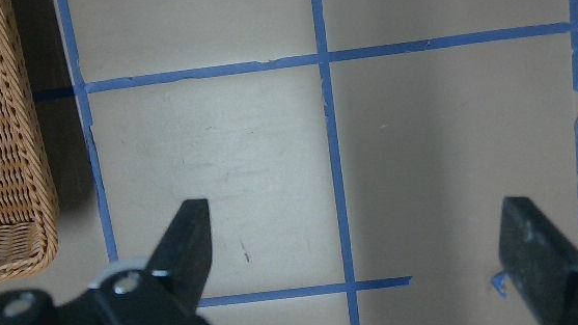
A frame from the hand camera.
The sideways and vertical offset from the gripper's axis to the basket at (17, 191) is 310 millimeters to the left and 119 millimeters down.
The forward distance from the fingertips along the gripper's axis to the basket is 282 millimeters.
